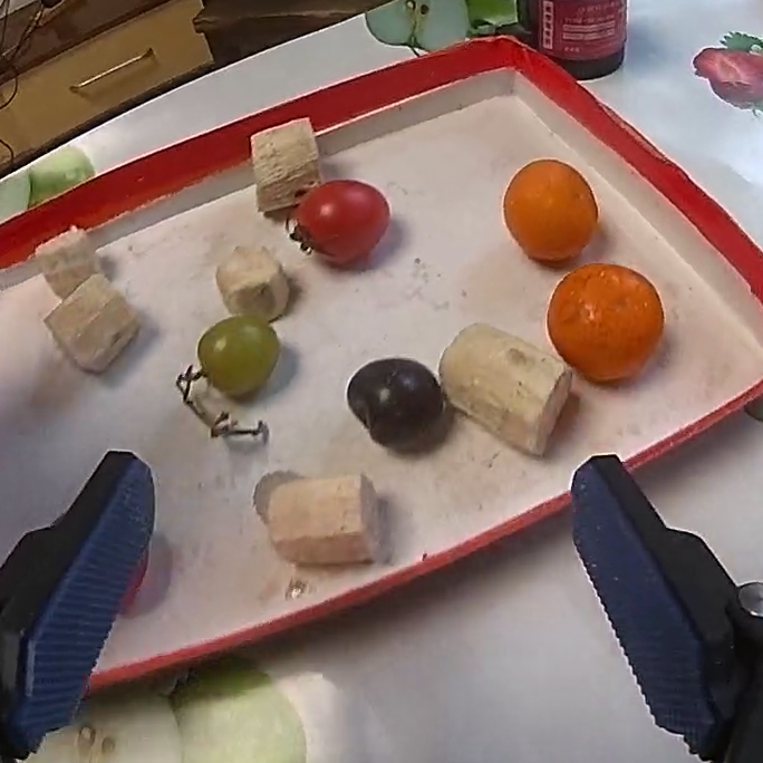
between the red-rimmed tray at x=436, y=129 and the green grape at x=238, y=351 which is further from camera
The red-rimmed tray.

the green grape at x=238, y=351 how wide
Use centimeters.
2.7cm.

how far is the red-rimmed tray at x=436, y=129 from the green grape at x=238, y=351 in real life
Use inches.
5.9in.

